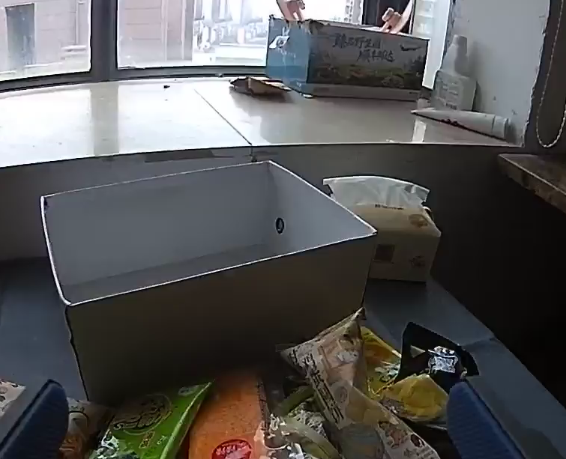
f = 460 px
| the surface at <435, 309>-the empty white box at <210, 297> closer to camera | the empty white box at <210, 297> |
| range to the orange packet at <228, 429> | 29.4 cm |
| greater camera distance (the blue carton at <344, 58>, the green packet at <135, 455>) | the blue carton |
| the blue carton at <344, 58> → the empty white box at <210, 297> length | 71.9 cm |
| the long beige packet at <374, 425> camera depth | 28.4 cm |
